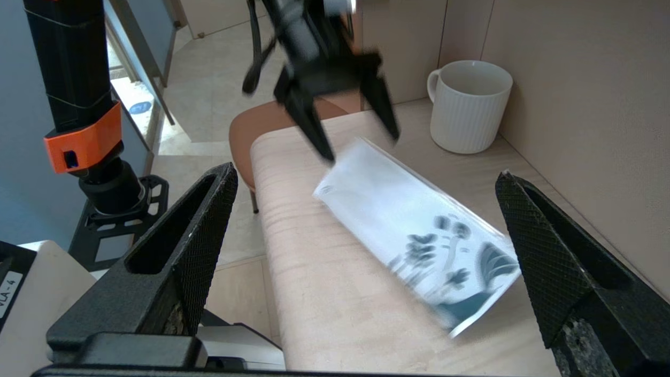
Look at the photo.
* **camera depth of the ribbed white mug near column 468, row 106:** 42 centimeters.
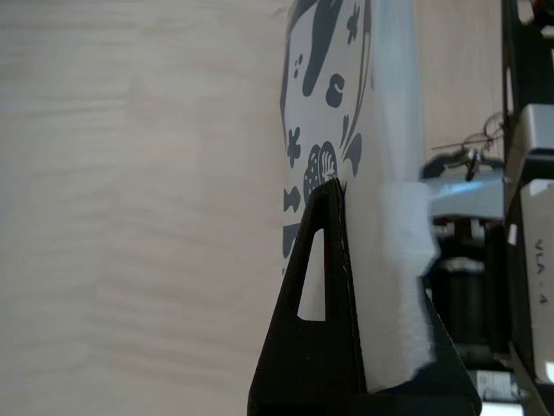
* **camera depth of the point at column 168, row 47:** 27 centimeters.
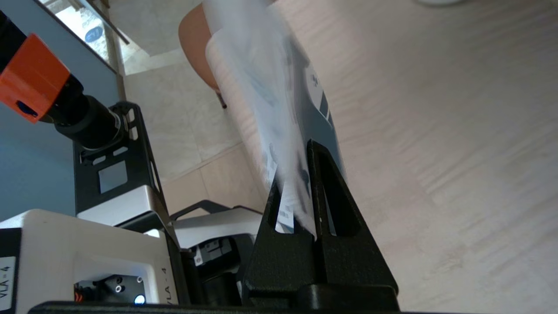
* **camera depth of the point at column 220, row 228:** 82 centimeters.
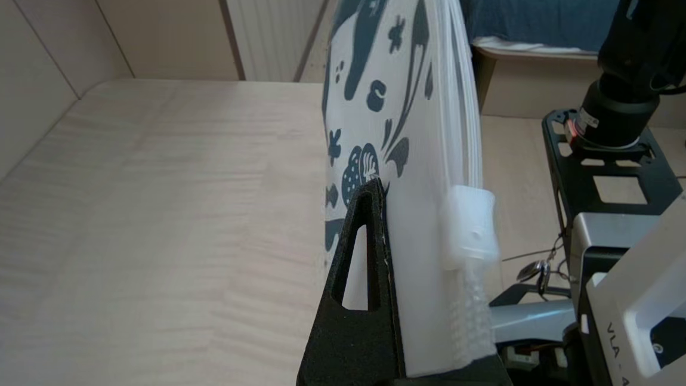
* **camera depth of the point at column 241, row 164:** 35 centimeters.
